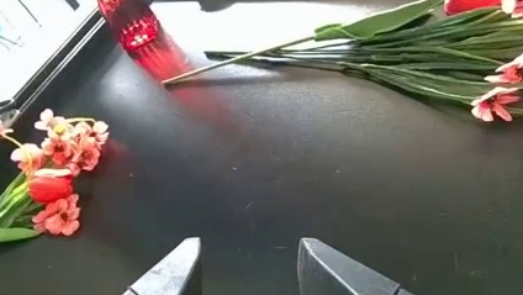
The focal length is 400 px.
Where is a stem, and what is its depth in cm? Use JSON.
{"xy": [181, 77], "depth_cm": 45.9}
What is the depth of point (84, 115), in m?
0.521
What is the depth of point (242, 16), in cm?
48.3
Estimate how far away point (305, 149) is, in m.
0.322
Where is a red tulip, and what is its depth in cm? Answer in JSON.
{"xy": [47, 188], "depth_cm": 40.6}
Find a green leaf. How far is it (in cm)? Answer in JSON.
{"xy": [392, 19], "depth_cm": 32.9}
